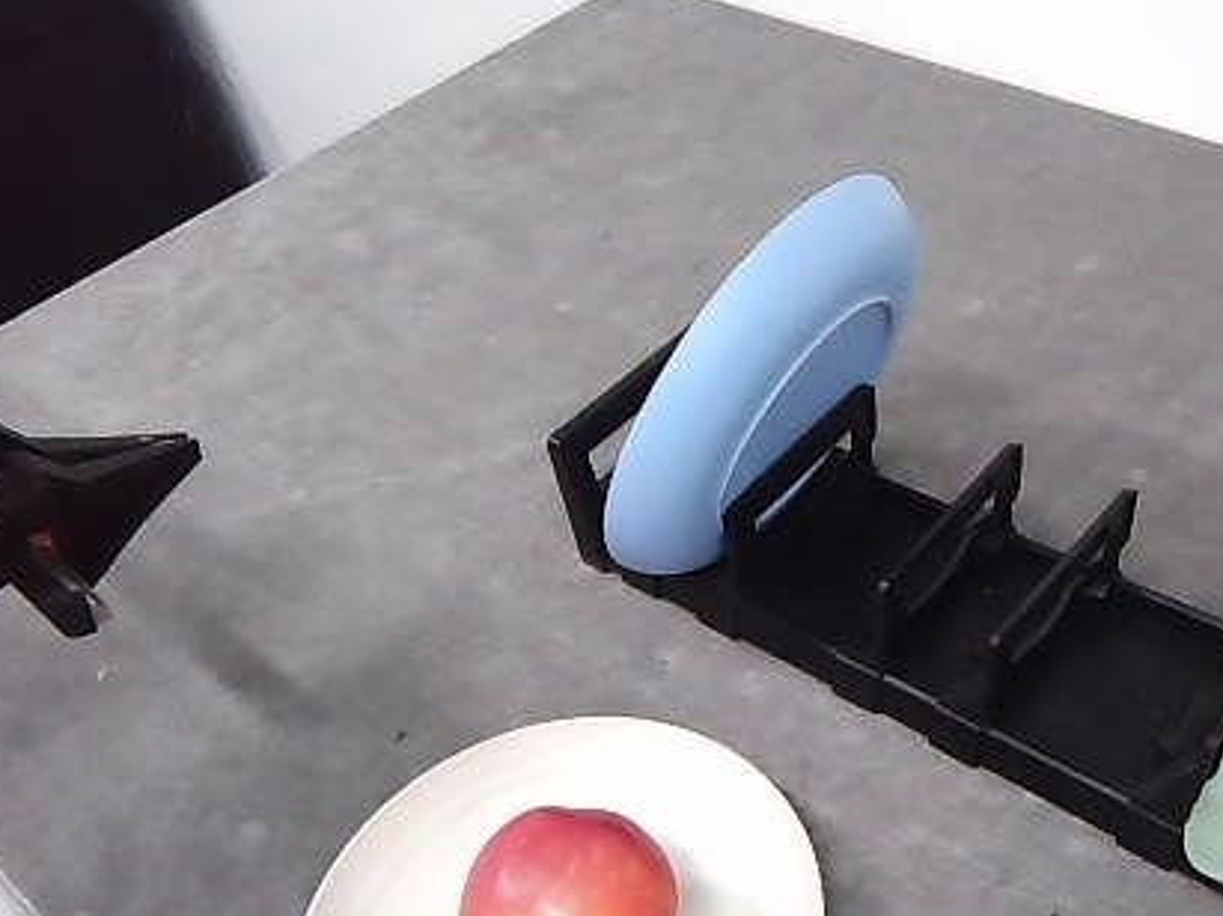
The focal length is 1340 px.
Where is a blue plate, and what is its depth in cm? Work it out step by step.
Pixel: (801, 328)
Edges: (608, 547), (903, 209)
Size in the image = √((903 - 608)² + (547 - 209)²) = 449 px
Real size ≈ 18.3 cm
Distance = focal length × real size / size in the image = 1340 × 18.3 / 449 = 54.6 cm
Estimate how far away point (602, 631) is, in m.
0.634
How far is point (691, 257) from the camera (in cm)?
82.8
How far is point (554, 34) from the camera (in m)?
1.040
